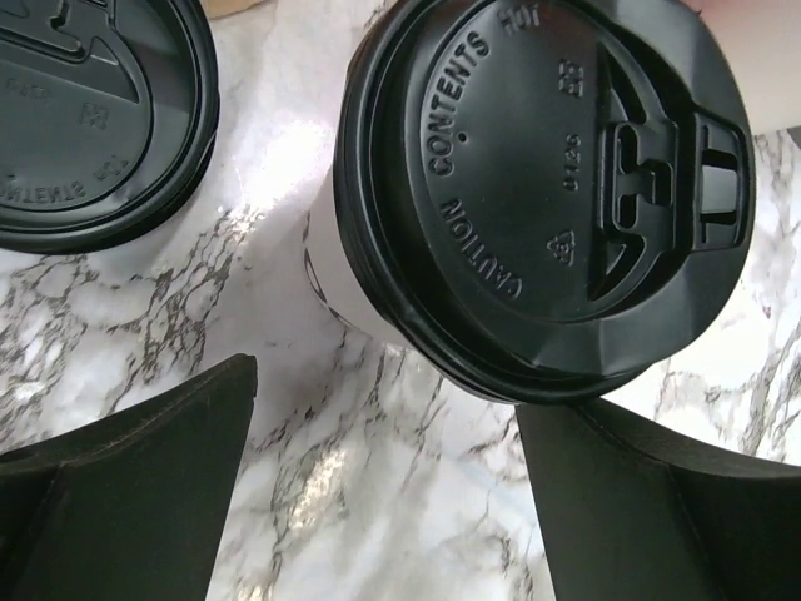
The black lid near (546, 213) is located 0.078 m from the end effector's fingertips.
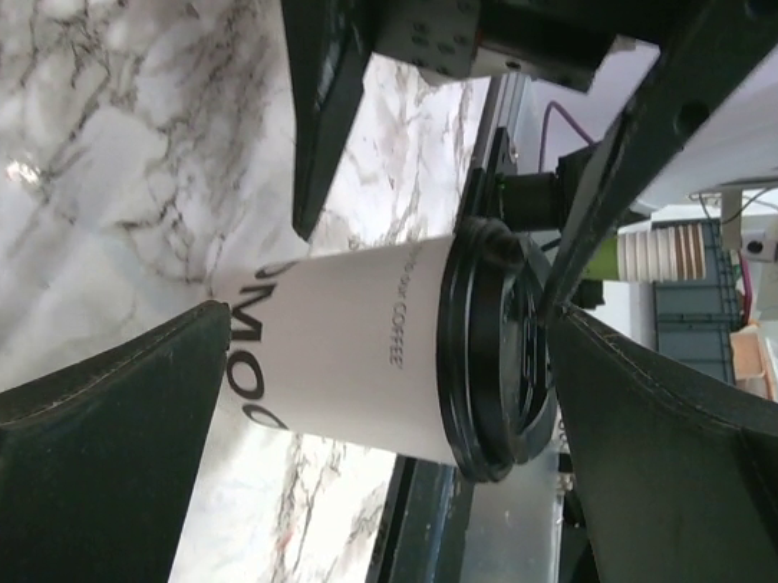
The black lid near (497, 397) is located 0.042 m from the end effector's fingertips.
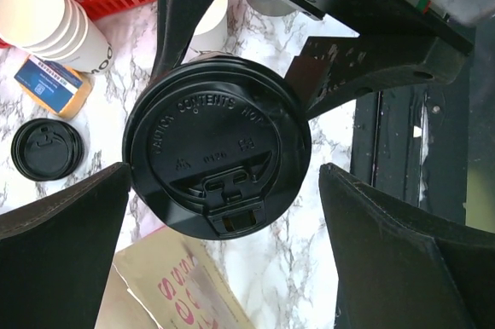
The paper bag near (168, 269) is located 0.207 m from the end effector's fingertips.
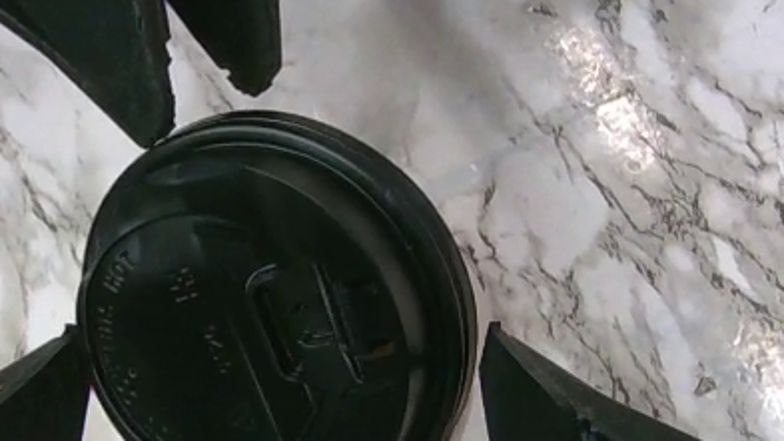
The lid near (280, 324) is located 0.006 m from the end effector's fingertips.
